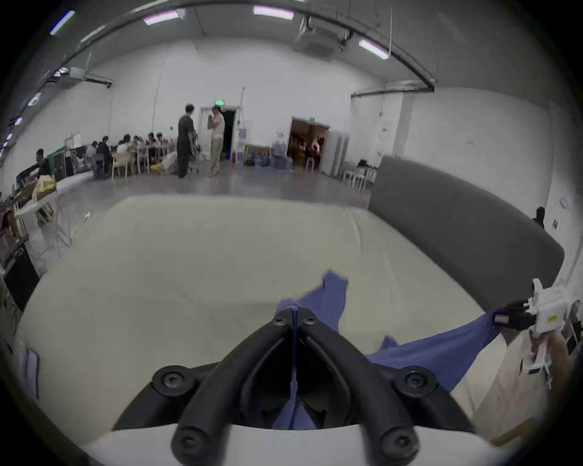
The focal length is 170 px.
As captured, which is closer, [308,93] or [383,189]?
[383,189]

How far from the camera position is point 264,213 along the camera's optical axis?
3.238 ft

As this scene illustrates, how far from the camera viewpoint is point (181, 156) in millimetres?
3113

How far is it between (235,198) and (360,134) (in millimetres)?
7789

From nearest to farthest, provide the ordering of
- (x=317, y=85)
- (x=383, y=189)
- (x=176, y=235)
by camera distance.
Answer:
(x=176, y=235)
(x=383, y=189)
(x=317, y=85)

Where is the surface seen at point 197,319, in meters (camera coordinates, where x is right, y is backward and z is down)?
(-0.237, -0.356, 0.216)

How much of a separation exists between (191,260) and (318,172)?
7.309 m

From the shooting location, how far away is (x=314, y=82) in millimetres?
5110

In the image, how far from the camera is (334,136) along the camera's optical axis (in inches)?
231.33

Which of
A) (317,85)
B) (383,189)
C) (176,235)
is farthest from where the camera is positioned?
(317,85)

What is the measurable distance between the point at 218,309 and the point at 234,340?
0.329 feet

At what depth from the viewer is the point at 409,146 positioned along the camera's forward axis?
5766 millimetres

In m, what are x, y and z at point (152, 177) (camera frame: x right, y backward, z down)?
(-3.439, -3.222, -1.387)

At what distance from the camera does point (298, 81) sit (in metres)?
4.976

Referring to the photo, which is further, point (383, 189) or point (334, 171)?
point (334, 171)

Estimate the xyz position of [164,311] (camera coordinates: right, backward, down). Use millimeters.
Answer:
(-333, -342, 205)

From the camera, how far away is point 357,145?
6.894 m

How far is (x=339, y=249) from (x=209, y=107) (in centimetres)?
694.5

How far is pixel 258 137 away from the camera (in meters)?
5.848

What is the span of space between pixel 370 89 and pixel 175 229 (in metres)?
8.168

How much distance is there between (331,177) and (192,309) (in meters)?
6.796

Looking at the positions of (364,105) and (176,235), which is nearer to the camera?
(176,235)

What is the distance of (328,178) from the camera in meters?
6.171
